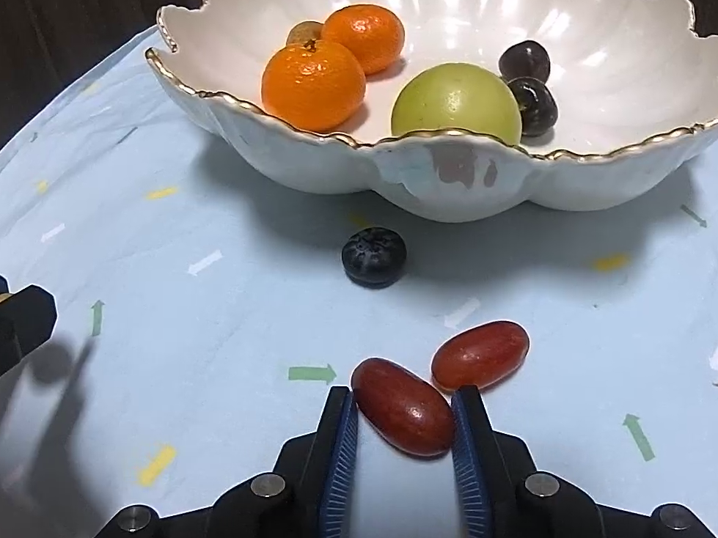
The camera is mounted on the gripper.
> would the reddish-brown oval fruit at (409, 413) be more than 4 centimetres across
no
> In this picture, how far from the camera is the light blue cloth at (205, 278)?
15.6 centimetres
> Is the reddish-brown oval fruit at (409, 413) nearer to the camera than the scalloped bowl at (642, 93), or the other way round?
the reddish-brown oval fruit
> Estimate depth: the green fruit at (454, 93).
14.2 centimetres
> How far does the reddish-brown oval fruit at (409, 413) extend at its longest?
3.4 centimetres
